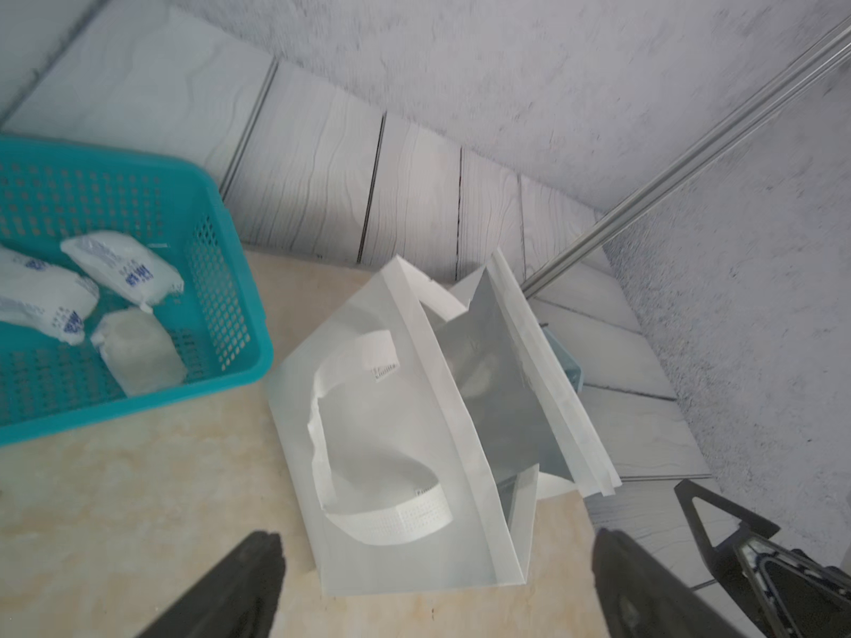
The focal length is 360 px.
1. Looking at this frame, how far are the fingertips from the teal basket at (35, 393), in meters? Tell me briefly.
0.438 meters.
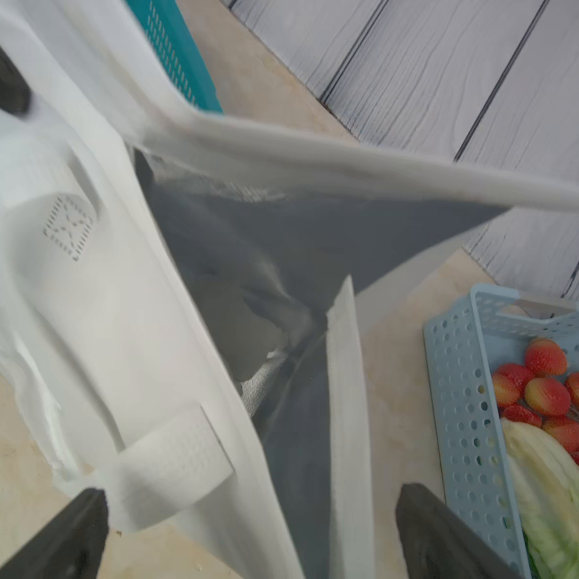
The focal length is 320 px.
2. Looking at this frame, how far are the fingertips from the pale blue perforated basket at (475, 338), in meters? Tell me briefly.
0.311 meters.
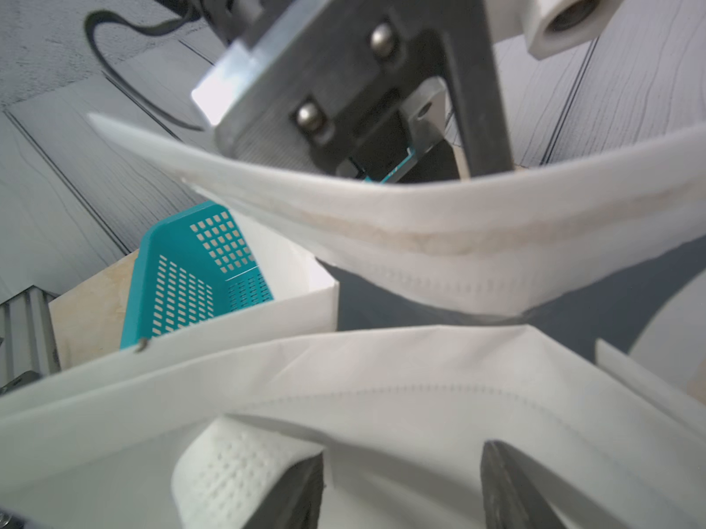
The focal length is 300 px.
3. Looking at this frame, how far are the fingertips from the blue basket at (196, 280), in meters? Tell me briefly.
0.387 meters.
